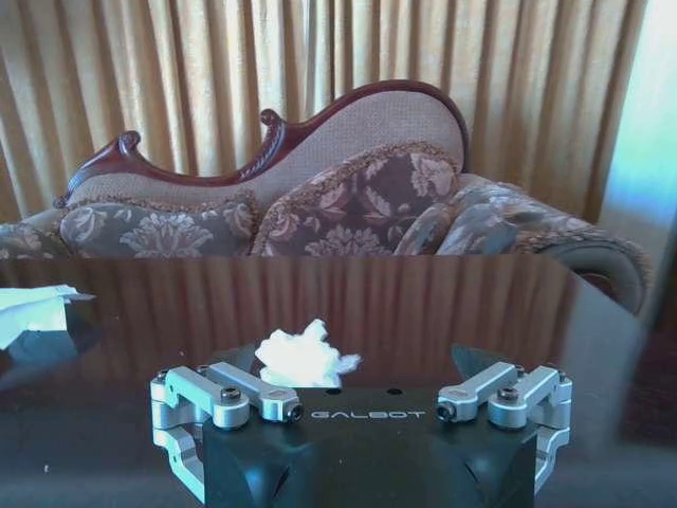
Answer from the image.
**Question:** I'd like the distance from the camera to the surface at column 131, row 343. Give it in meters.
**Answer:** Close to 0.370 meters.

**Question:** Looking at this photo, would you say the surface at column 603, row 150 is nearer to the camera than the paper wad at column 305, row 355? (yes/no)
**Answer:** No

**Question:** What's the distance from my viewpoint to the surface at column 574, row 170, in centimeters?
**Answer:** 227.9 centimeters, roughly.

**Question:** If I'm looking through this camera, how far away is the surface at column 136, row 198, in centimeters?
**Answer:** Approximately 154.2 centimeters.

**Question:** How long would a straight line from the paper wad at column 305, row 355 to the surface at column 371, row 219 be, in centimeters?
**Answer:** Approximately 117.7 centimeters.

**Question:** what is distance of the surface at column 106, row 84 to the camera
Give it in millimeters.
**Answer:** It's roughly 2065 millimeters from the lens.

